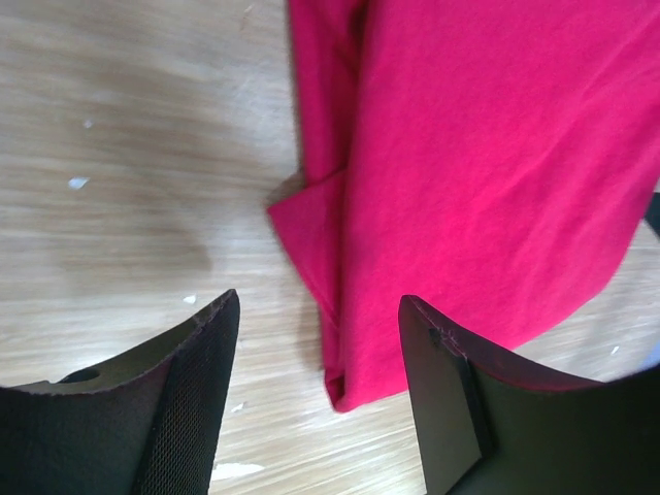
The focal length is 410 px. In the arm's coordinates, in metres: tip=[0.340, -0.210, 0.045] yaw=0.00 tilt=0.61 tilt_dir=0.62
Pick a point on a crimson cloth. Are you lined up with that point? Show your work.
Crimson cloth: pixel (482, 136)
Where the gripper would land if it went straight down: (292, 266)
Offset right in the image ≈ 0.080 m
Offset up in the image ≈ 0.048 m
Image right, in the arm's axes = (cos(yaw), sin(yaw)) = (cos(0.00), sin(0.00)) = (1.000, 0.000)
Image up, in the arm's axes = (-sin(yaw), cos(yaw)) = (0.000, 1.000)
Move = offset right * image right + offset up * image up = 0.080 * (1.000, 0.000) + 0.048 * (0.000, 1.000) = (0.080, 0.048) m
Goal = tip + move = (0.340, -0.210) + (0.080, 0.048) = (0.420, -0.162) m
Distance to move = sqrt(0.080^2 + 0.048^2) = 0.093 m
Lined up (within 0.02 m)? 0.093 >= 0.02, so no
